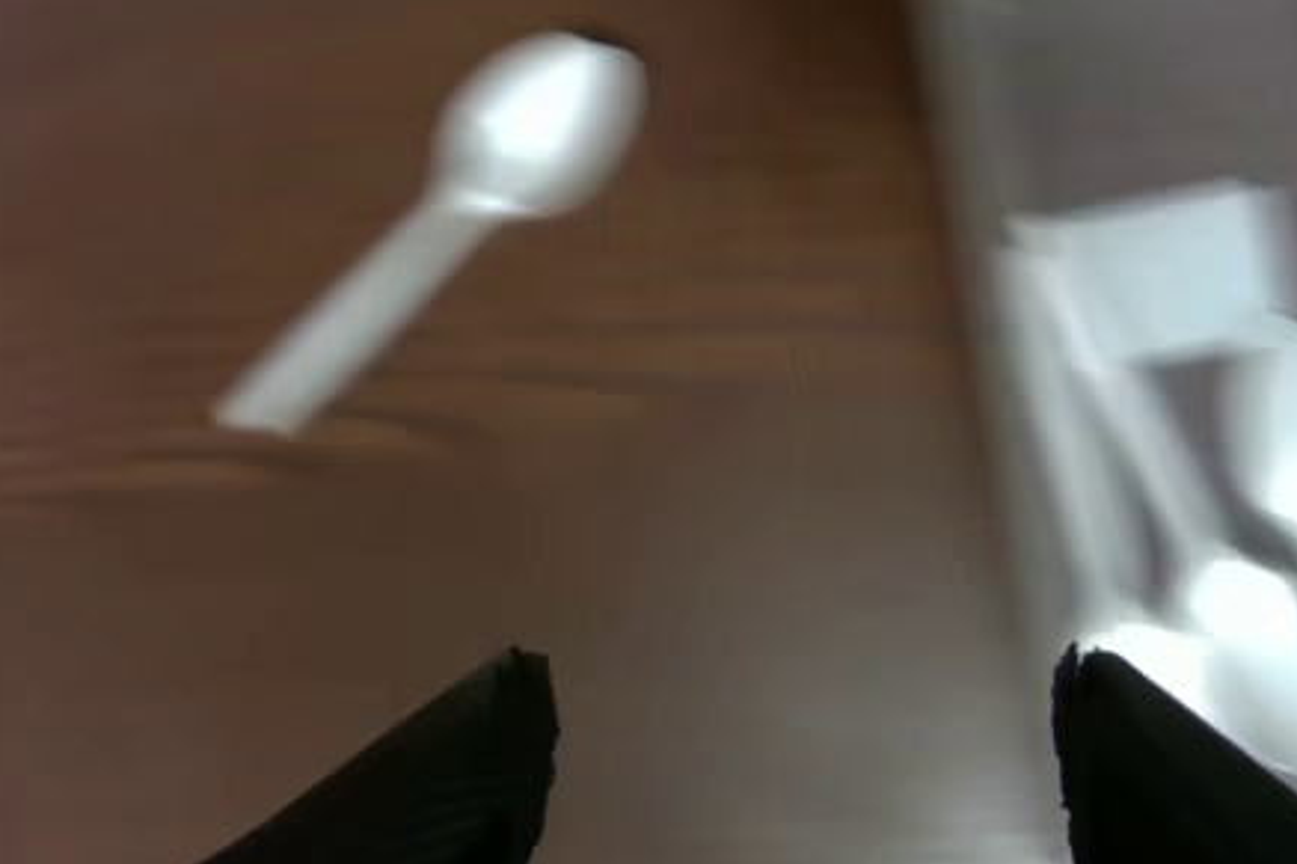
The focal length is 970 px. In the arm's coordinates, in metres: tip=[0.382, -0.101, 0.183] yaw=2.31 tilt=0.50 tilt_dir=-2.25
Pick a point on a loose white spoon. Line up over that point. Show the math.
Loose white spoon: at (467, 188)
Where the gripper would land: (841, 496)
Error right in the picture ≈ -0.116 m
Error up in the picture ≈ 0.094 m
Picture right, in the arm's axes = (cos(yaw), sin(yaw)) = (cos(2.31), sin(2.31)) = (-0.674, 0.739)
Picture up, in the arm's axes = (-sin(yaw), cos(yaw)) = (-0.739, -0.674)
Move = error right × picture right + error up × picture up = -0.116 × (-0.674, 0.739) + 0.094 × (-0.739, -0.674) = (0.009, -0.149) m
Target = tip + move = (0.382, -0.101) + (0.009, -0.149) = (0.391, -0.250) m
Distance to move = √(0.009² + (-0.149)²) = 0.149 m
Lined up already (within 0.02 m)? 0.149 ≥ 0.02, so no
